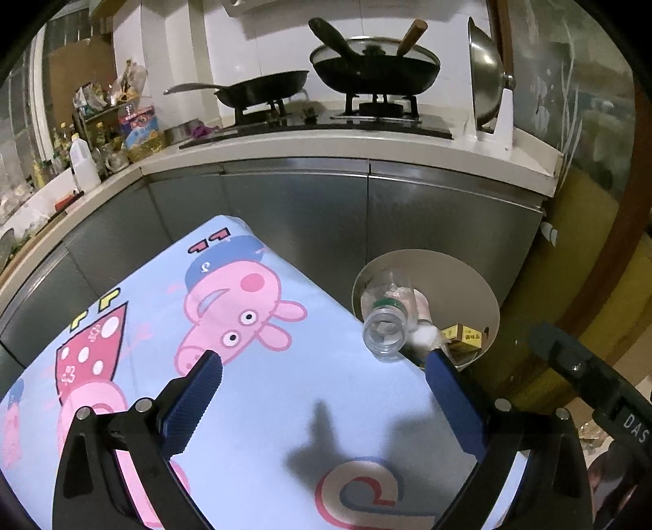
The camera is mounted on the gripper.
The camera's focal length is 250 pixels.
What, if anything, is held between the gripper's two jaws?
Nothing, the jaws are open
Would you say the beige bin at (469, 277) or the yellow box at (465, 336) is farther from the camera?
the beige bin
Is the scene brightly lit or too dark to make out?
Brightly lit
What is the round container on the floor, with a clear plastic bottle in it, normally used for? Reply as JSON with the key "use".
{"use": "holding rubbish"}
